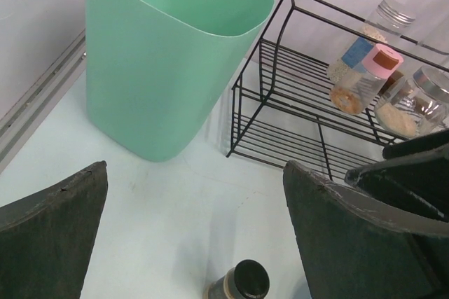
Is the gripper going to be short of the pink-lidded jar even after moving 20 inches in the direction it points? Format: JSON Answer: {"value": false}
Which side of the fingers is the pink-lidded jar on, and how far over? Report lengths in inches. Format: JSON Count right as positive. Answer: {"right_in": 10.2}
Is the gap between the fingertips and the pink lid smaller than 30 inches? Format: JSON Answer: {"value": true}
